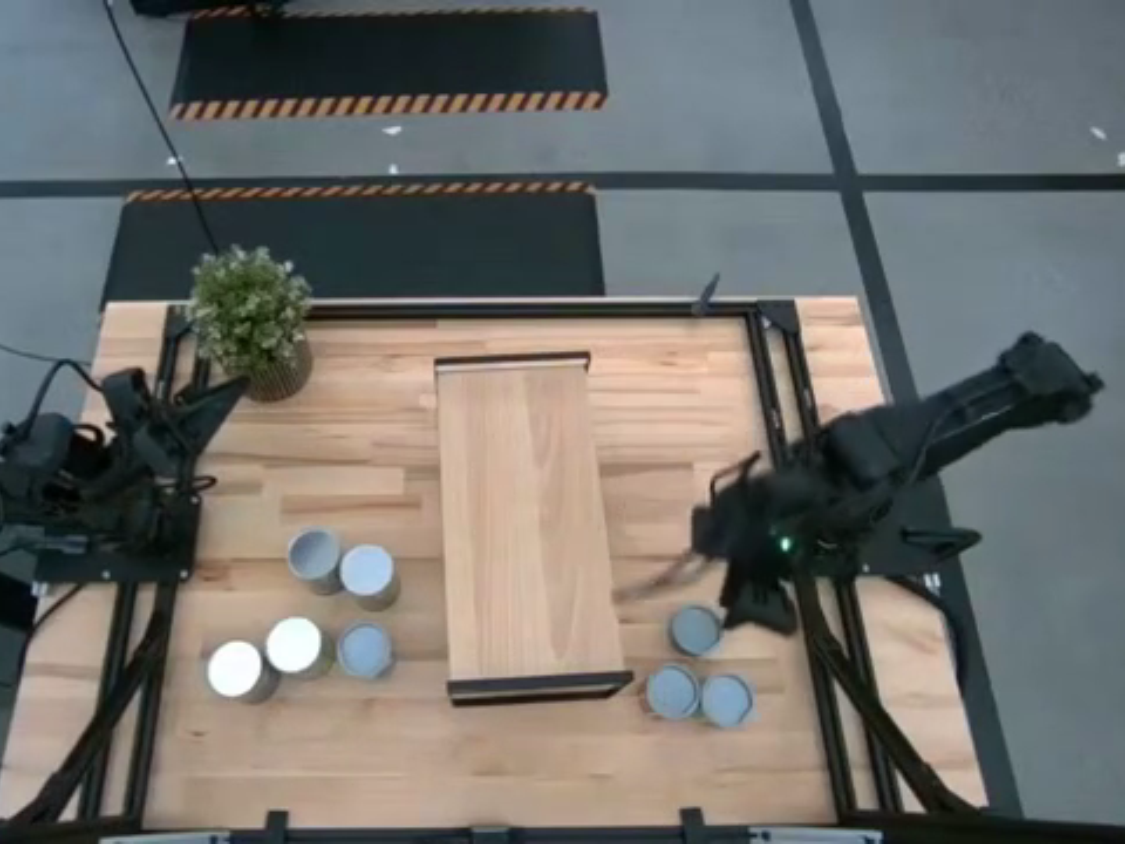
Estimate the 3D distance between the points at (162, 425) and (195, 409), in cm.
3.5
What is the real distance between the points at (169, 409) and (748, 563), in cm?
60.2
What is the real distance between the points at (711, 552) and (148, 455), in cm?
55.5
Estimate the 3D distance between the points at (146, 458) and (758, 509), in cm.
56.8
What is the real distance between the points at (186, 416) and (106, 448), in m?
0.10
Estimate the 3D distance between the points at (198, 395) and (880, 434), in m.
0.68
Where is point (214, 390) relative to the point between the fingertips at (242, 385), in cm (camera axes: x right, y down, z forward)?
-3.9, 0.4, 2.6
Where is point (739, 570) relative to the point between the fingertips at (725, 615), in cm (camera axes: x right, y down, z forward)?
1.4, -5.1, -0.6
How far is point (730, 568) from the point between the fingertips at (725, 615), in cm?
5.3
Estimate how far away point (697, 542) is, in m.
0.75
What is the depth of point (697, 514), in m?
0.78
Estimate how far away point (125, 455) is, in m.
0.77
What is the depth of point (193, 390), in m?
0.82
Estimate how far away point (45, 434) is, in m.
0.71
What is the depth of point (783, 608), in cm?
70.8
